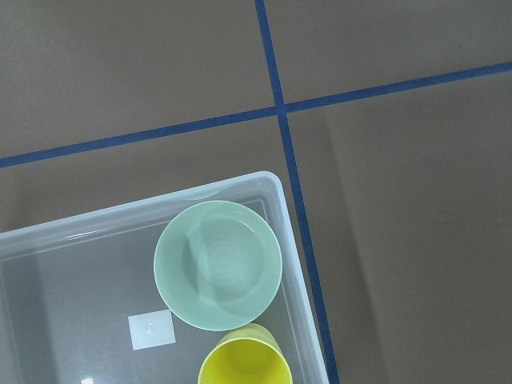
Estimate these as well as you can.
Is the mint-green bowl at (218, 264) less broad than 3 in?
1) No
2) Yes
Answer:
1
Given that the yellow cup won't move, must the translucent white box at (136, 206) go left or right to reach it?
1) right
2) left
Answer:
1
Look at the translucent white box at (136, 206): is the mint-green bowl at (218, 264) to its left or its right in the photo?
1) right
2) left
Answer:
1
